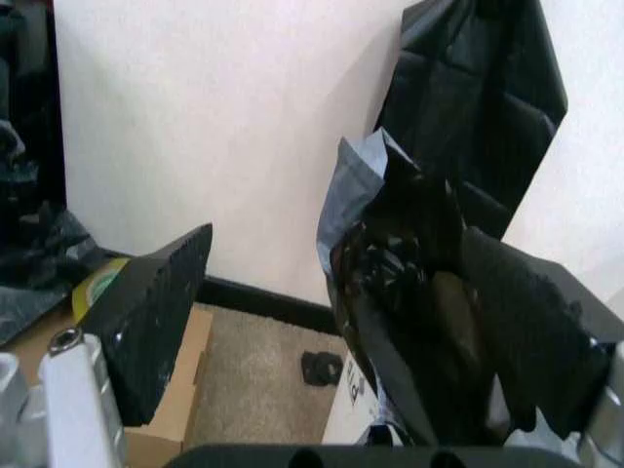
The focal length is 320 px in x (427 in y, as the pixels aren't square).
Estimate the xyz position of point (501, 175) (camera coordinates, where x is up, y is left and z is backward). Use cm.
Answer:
(7.0, -29.8, -48.9)

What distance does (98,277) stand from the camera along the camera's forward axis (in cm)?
46.9

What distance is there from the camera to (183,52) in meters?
0.457

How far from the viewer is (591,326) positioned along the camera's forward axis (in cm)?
7.3

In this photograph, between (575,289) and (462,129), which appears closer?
(575,289)

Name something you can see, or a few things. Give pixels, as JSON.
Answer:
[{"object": "bag", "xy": [414, 282]}]

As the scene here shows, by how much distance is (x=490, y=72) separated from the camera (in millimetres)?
442

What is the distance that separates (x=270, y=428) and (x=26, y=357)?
341 millimetres

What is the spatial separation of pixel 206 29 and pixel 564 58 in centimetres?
54.1

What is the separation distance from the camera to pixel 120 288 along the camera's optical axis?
85 millimetres

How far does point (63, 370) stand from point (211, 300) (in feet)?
1.868

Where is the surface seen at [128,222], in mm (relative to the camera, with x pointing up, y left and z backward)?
(16, 318, -550)

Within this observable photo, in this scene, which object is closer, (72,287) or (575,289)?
(575,289)

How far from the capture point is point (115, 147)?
50.2 cm

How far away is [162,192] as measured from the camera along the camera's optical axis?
532 millimetres

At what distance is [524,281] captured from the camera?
0.089 metres

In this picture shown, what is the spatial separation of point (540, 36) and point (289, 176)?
15.31 inches

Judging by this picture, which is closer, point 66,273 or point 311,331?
point 66,273
